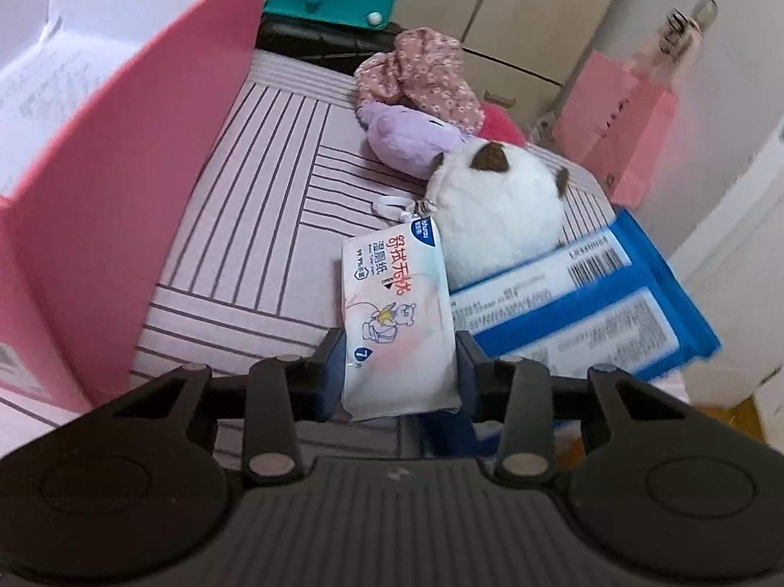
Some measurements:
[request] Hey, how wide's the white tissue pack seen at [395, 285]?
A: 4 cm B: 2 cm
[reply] A
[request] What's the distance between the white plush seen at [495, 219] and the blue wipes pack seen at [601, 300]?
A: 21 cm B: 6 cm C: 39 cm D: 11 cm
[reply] B
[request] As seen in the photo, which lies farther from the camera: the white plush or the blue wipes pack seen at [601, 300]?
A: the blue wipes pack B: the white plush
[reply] B
